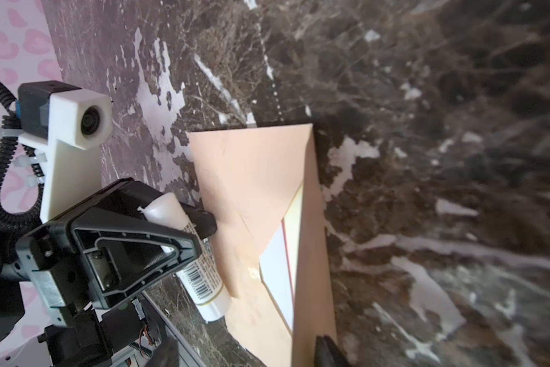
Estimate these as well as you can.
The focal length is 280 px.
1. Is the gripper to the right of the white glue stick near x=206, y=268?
Yep
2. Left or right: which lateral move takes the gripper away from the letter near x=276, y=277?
Left
